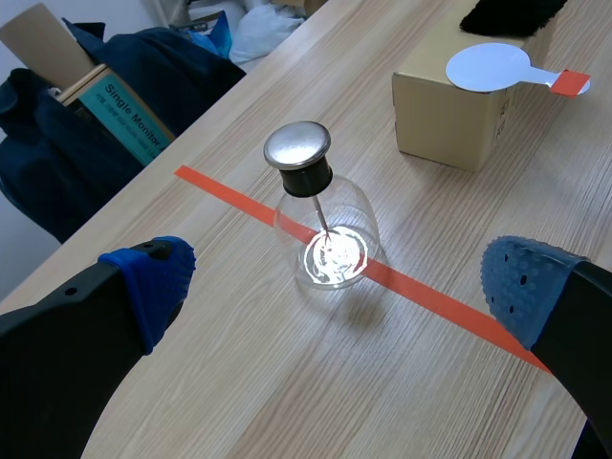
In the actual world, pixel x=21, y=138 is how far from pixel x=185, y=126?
243 mm

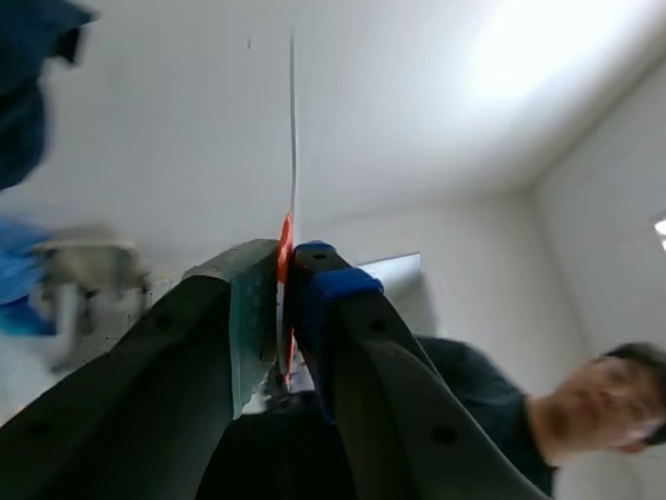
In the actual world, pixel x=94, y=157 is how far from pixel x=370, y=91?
812 mm

